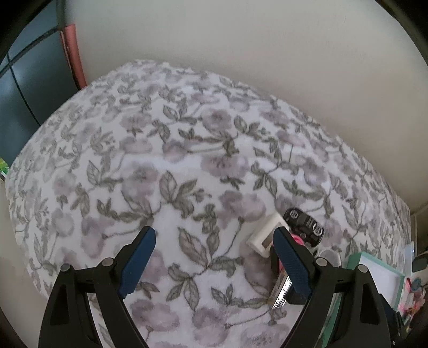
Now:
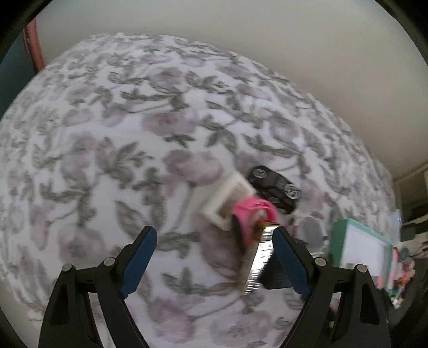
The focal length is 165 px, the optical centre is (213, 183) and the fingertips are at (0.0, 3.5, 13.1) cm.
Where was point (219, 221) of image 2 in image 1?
[261, 250]
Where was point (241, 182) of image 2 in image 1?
[281, 222]
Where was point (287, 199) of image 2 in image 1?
[313, 235]
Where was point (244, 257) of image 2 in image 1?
[277, 279]
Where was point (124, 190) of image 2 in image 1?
[185, 219]
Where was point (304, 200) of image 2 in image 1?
[326, 236]
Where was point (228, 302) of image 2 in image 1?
[258, 314]
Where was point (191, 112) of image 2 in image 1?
[242, 158]
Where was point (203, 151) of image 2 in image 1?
[251, 193]
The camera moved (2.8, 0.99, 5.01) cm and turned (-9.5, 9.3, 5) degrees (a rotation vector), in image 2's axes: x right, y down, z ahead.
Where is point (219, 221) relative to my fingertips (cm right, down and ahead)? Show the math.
In image 1: (261, 250)
Lens distortion: too large to triangulate
Estimated depth ≈ 14.7 cm
Right of the camera = (x - centre x) × depth / focal length = (219 - 213) × 14.7 / 165 = 0.5 cm
Down from the camera = (y - centre y) × depth / focal length = (221 - 183) × 14.7 / 165 = 3.4 cm
From the fingertips = (right, down, depth) - fingertips = (0.5, 3.4, 14.7) - (0.0, 3.5, 13.1) = (0.5, -0.1, 1.6) cm
Would closing now pinch that exact spot? no
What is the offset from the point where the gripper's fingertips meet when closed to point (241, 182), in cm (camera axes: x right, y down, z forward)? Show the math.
In image 1: (281, 222)
Lens distortion: too large to triangulate
Estimated depth ≈ 15.7 cm
Right of the camera = (x - centre x) × depth / focal length = (241 - 213) × 15.7 / 165 = 2.7 cm
Down from the camera = (y - centre y) × depth / focal length = (182 - 183) × 15.7 / 165 = -0.1 cm
From the fingertips = (right, down, depth) - fingertips = (2.7, -0.1, 15.7) - (0.0, 3.5, 13.1) = (2.7, -3.6, 2.6) cm
Would closing now pinch that exact spot? no
